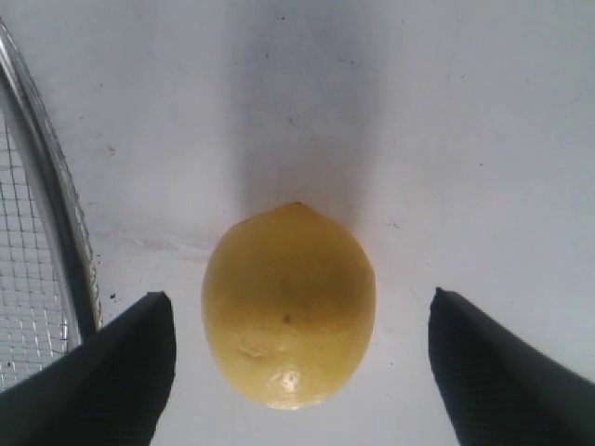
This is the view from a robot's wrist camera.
**Question:** What's the left-right and up-down distance between where the gripper is pointing and the lemon? Use a full sentence.
**Answer:** In its own frame, the gripper should go toward the lemon by 0.1 inches to the left and 0.3 inches up.

